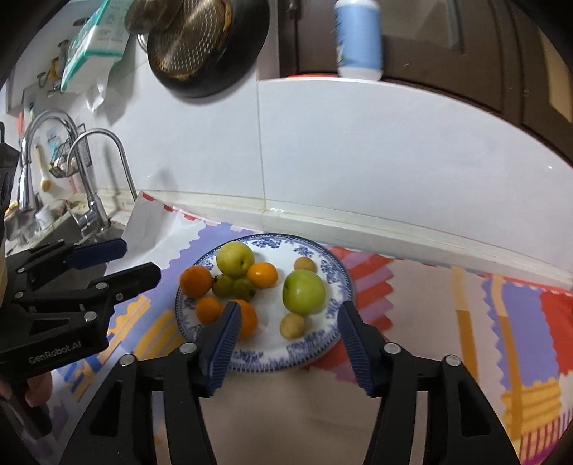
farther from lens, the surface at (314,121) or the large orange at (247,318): The surface at (314,121)
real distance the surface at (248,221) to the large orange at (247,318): 19 cm
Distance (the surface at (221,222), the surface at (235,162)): 11 cm
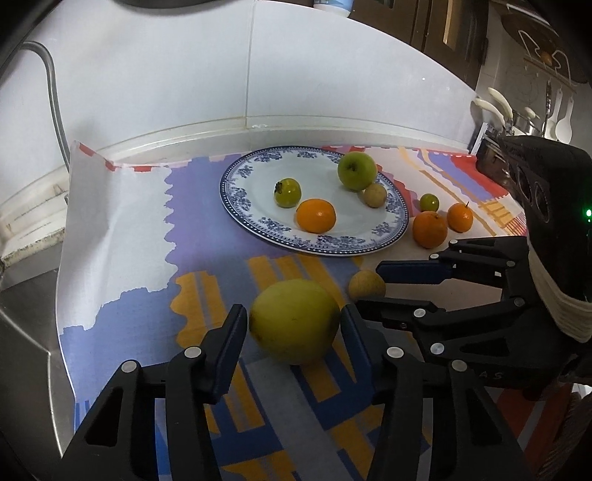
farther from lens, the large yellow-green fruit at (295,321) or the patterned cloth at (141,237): The patterned cloth
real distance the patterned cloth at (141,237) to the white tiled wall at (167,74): 20 cm
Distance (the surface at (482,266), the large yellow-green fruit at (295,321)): 13 cm
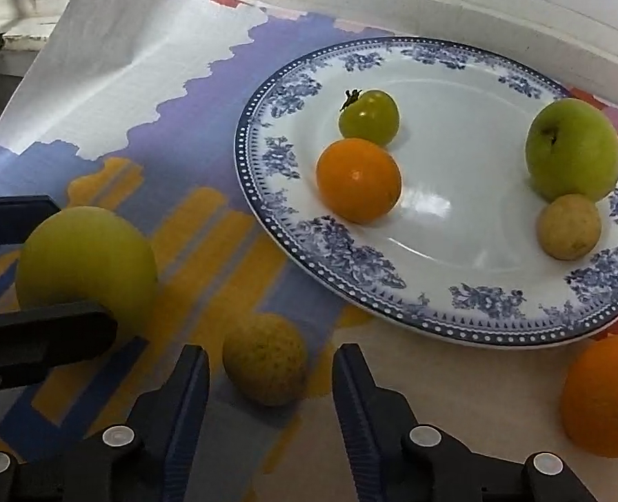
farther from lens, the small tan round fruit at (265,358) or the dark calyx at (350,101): The dark calyx
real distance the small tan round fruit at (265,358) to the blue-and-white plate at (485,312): 7 cm
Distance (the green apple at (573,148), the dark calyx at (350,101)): 10 cm
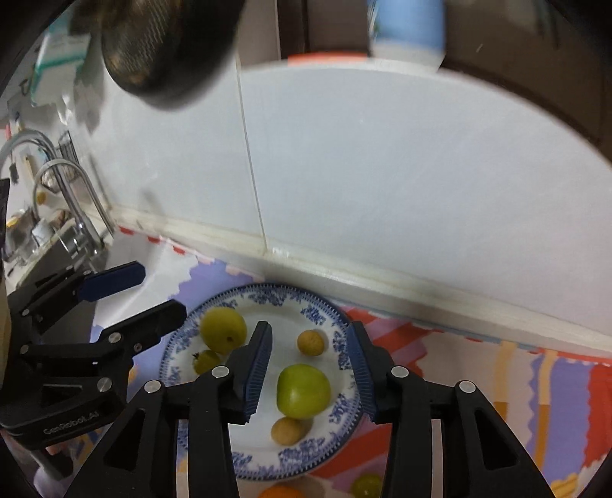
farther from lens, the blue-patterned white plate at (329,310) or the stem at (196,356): The blue-patterned white plate
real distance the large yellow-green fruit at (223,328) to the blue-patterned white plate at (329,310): 11 cm
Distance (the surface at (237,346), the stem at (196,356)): 4 cm
